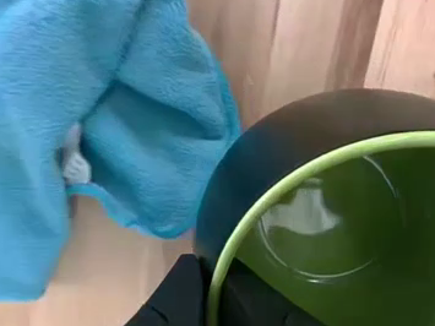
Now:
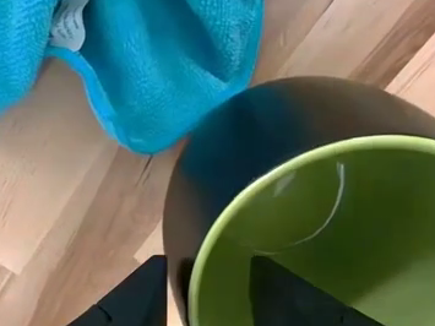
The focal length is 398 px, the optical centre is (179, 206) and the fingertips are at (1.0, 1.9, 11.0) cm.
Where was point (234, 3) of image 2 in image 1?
[191, 77]
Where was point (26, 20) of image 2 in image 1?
[42, 178]
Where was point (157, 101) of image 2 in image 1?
[167, 186]
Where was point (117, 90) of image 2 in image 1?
[132, 195]
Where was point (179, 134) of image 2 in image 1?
[201, 203]
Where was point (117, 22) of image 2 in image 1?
[108, 143]
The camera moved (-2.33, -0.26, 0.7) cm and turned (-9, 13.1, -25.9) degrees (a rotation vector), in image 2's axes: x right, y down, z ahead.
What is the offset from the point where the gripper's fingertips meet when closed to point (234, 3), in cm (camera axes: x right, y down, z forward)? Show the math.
In image 1: (191, 77)
Lens distortion: small
With the camera's turn undone = (191, 77) rotated by (9, -13.1, 25.9) degrees = (174, 4)
Shift in x = 174 - 234 = -60 px
Pixels from centre = 174 - 179 = -5 px
Depth = (focal length × move right - pixels from centre × move ahead) / shift = (398 × (-2.33) - (-5) × 0.7) / (-60) = (-927.34 - (-3.5)) / (-60) = -923.84 / (-60) = 15.4 cm
Right of the camera = (x - centre x) × depth / focal length = (234 - 179) × 15.4 / 398 = 2.1 cm
Down from the camera = (y - centre y) × depth / focal length = (3 - 206) × 15.4 / 398 = -7.9 cm
Offset = (right, down, depth) - fingertips = (2.1, -7.9, 15.4) - (1.0, 1.9, 11.0) = (1.1, -9.8, 4.4) cm
If I closed now, would that point be between the fingertips? no
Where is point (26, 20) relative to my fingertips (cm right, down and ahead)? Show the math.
In image 1: (42, 178)
Lens distortion: small
With the camera's turn undone = (42, 178) rotated by (9, -13.1, 25.9) degrees = (-29, 20)
Shift in x = -29 - 26 = -55 px
Pixels from centre = -29 - 179 = -208 px
Depth = (focal length × move right - pixels from centre × move ahead) / shift = (398 × (-2.33) - (-208) × 0.7) / (-55) = (-927.34 - (-145.6)) / (-55) = -781.74 / (-55) = 14.2 cm
Right of the camera = (x - centre x) × depth / focal length = (26 - 179) × 14.2 / 398 = -5.5 cm
Down from the camera = (y - centre y) × depth / focal length = (20 - 206) × 14.2 / 398 = -6.6 cm
Offset = (right, down, depth) - fingertips = (-5.5, -6.6, 14.2) - (1.0, 1.9, 11.0) = (-6.5, -8.5, 3.2) cm
If I closed now, would that point be between the fingertips? no
